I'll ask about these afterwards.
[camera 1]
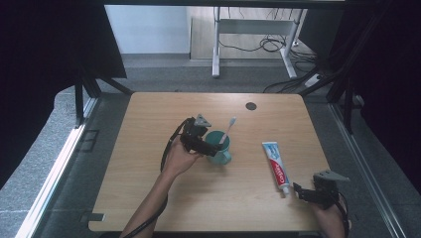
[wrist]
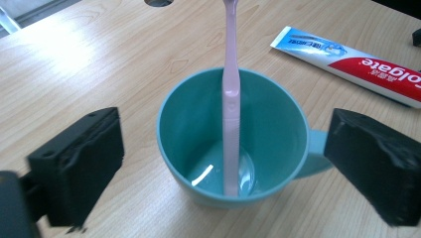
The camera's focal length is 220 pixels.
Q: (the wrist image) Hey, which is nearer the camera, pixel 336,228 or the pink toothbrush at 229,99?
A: the pink toothbrush at 229,99
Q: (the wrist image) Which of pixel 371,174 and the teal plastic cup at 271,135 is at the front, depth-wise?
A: pixel 371,174
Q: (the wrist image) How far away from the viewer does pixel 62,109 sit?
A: 23.9 centimetres
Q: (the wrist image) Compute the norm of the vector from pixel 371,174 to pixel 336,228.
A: 15.9 centimetres
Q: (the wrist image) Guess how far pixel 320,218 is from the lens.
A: 19.5 centimetres
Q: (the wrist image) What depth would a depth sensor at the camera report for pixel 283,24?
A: 32.9 centimetres
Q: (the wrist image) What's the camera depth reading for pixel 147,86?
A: 26.0 centimetres
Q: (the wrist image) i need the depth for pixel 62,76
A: 26.2 centimetres
